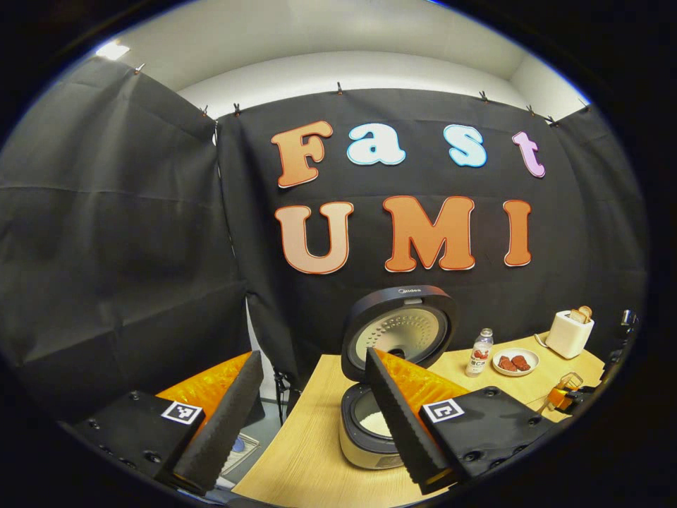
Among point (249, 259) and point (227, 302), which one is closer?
point (227, 302)

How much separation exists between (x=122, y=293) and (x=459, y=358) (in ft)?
3.677

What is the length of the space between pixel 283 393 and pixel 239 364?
54.88 inches

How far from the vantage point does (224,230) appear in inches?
34.81

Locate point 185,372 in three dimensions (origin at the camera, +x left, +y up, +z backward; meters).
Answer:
(0.471, -0.438, -0.501)

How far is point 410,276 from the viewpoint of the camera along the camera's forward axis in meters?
0.815

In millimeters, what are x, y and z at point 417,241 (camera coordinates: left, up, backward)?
(-294, 51, -795)

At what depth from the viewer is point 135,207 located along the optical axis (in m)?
0.431

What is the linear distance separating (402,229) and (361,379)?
58.8cm

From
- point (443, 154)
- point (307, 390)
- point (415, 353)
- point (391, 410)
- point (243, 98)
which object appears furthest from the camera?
point (243, 98)

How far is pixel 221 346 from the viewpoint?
0.719 m

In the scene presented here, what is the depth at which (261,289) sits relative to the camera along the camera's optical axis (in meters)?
0.952

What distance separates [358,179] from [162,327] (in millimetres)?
881

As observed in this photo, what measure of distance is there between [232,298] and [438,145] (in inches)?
43.78

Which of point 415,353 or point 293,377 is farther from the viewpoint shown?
point 293,377

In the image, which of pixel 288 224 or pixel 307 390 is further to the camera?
pixel 288 224

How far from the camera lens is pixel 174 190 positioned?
60.2 centimetres

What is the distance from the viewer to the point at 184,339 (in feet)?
1.771

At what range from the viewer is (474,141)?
73.0 cm

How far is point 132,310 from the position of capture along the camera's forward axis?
1.256ft

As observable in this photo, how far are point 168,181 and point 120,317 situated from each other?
528 millimetres

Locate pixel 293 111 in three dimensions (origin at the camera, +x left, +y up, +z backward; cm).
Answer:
(18.3, 75.5, -83.5)

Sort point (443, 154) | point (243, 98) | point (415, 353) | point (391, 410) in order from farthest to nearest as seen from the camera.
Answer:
point (243, 98), point (443, 154), point (415, 353), point (391, 410)
